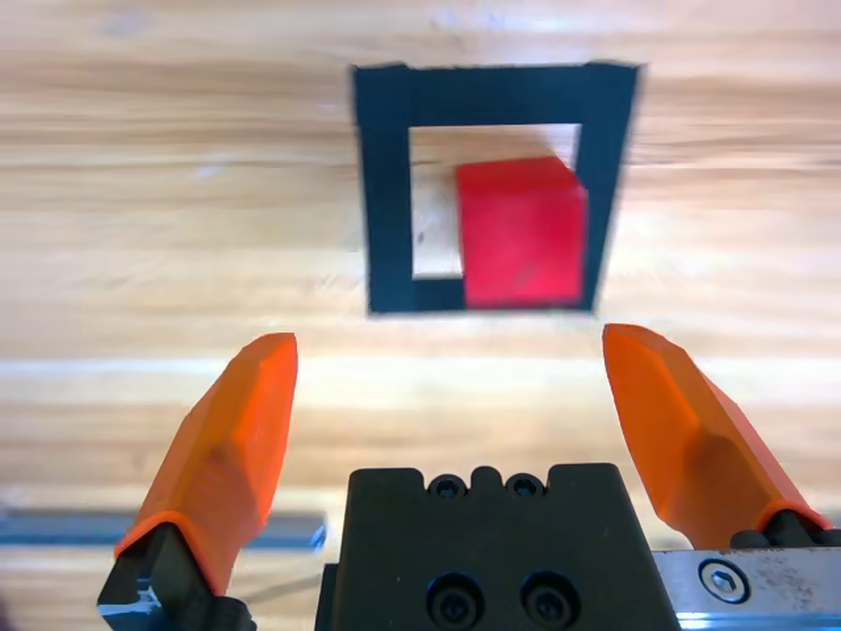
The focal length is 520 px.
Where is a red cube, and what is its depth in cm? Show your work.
Pixel: (521, 207)
Endpoints: (462, 238), (586, 229)
Span in the image = sqrt((586 - 462)**2 + (238 - 229)**2) = 124 px
Physical span ~ 4.0 cm
Distance = focal length * physical span / span in the image = 520 * 4.0 / 124 = 16.8 cm
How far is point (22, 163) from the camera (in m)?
0.20
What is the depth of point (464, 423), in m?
0.27
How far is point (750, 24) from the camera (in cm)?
17.1
